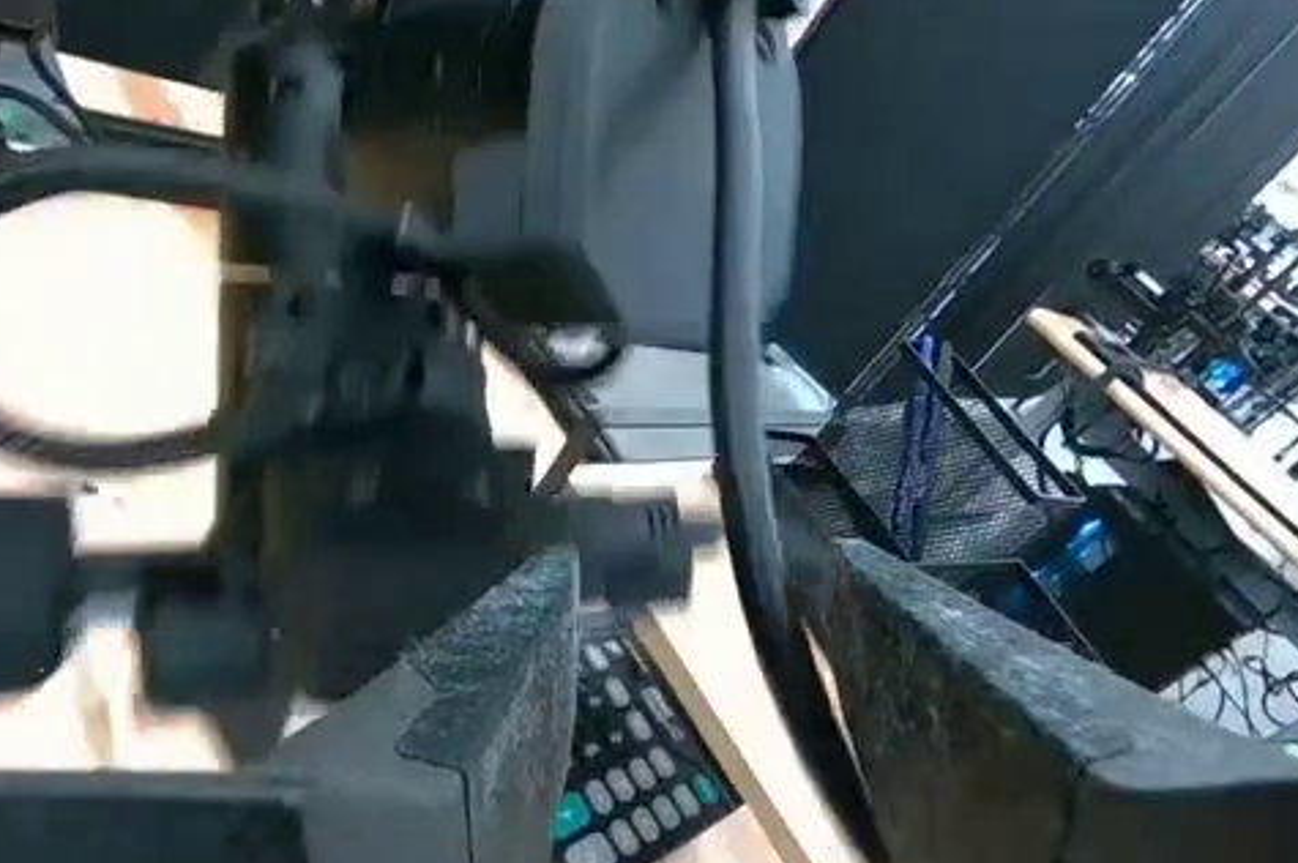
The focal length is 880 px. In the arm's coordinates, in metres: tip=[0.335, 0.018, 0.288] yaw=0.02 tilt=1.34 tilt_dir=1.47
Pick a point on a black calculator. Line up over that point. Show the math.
Black calculator: pixel (627, 746)
Spot straight below the gripper: below the image
Offset right in the image ≈ 0.148 m
Offset up in the image ≈ 0.200 m
Image right, in the arm's axes = (cos(yaw), sin(yaw)) = (cos(0.02), sin(0.02)) = (1.000, 0.020)
Image up, in the arm's axes = (-sin(yaw), cos(yaw)) = (-0.020, 1.000)
Move = offset right × image right + offset up × image up = 0.148 × (1.000, 0.020) + 0.200 × (-0.020, 1.000) = (0.144, 0.203) m
New position = tip + move = (0.335, 0.018) + (0.144, 0.203) = (0.479, 0.221) m
Distance to move = √(0.144² + 0.203²) = 0.249 m
Lined up before the move (within 0.02 m)? 0.249 ≥ 0.02, so no
